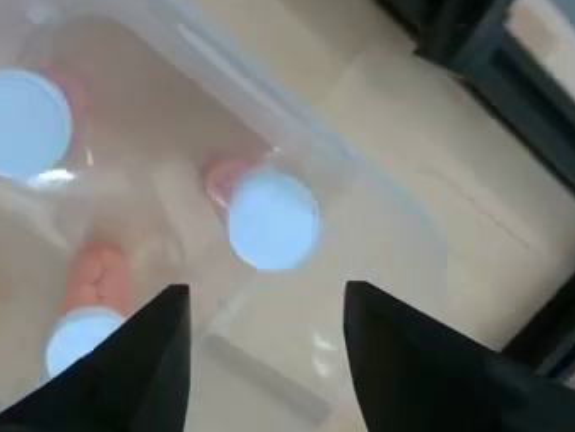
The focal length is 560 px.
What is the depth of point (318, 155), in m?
0.22
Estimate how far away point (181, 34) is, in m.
0.20
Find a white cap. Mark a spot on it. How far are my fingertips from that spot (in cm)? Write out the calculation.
Where the fingertips would meet: at (278, 311), depth ≈ 10.9 cm
White cap: at (12, 111), depth ≈ 13.5 cm
Forward = object depth - fingertip depth = 13.5 - 10.9 = 2.6 cm
Right of the fingertips ≈ -6.2 cm
Down from the fingertips ≈ -4.4 cm
Straight-line distance = sqrt(forward^2 + right^2 + down^2) = sqrt(2.6^2 + (-6.2)^2 + (-4.4)^2) = 8.0 cm
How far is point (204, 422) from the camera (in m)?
0.25
